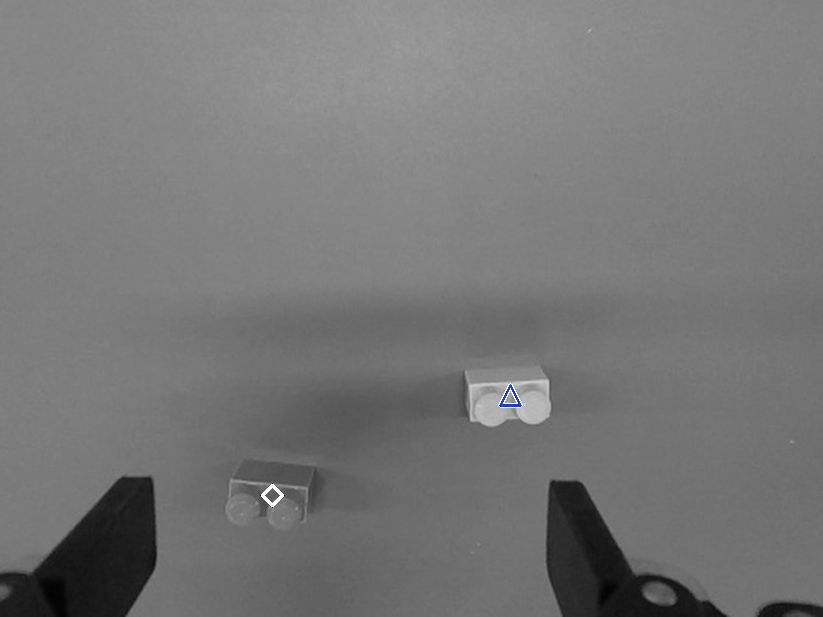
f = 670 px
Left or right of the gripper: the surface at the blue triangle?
right
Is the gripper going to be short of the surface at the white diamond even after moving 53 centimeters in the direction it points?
no
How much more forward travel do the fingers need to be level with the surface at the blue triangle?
roughly 34.3 centimeters
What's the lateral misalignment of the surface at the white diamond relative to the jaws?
8.8 centimeters to the left
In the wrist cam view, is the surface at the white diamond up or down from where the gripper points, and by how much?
16.9 centimeters down
